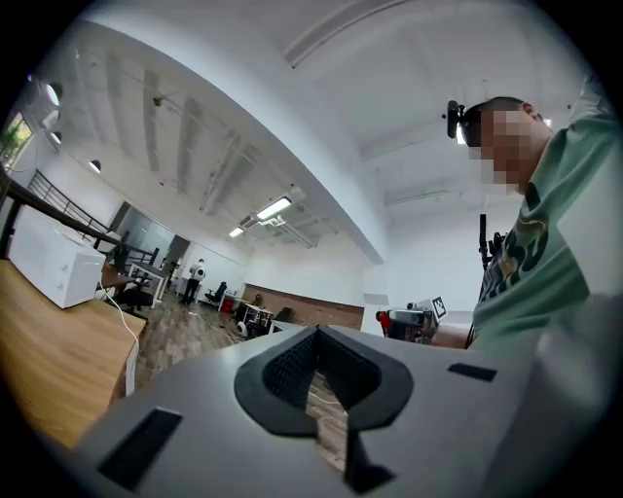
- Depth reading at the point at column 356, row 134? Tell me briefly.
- 5.6ft from the camera.
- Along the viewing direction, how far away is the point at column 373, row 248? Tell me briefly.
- About 6.4ft.
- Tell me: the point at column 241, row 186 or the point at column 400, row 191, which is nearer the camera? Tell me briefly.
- The point at column 400, row 191.
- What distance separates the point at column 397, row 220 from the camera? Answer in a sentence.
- The depth is 8.4ft.
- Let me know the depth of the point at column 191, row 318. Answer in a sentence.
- It's 9.2ft away.
